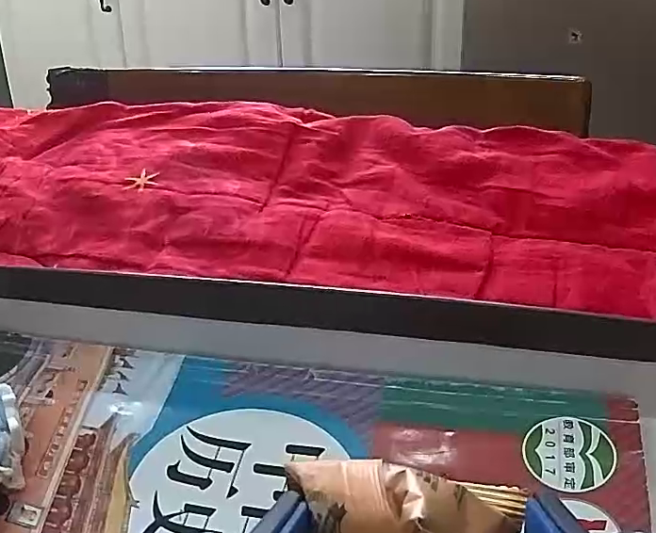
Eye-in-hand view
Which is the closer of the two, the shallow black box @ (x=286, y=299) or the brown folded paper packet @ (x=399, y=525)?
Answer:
the brown folded paper packet
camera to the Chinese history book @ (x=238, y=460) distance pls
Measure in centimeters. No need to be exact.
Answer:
21 centimeters
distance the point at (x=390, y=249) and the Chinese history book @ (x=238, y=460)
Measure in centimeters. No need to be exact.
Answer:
13 centimeters
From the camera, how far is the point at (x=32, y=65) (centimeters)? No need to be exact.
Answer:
187 centimeters
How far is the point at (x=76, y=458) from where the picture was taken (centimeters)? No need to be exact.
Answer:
21 centimeters
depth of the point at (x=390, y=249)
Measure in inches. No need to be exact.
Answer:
12 inches
